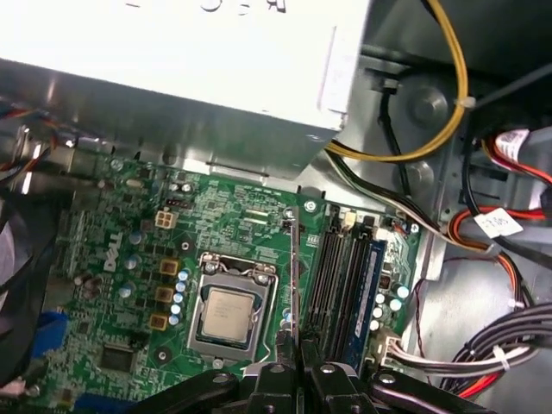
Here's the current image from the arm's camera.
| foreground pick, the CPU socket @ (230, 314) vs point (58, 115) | point (58, 115) |
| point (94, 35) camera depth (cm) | 8.8 |
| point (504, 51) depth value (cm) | 20.0 |
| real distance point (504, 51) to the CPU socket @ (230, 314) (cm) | 23.3 |
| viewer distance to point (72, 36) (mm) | 87 |
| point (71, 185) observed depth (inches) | 7.8 |
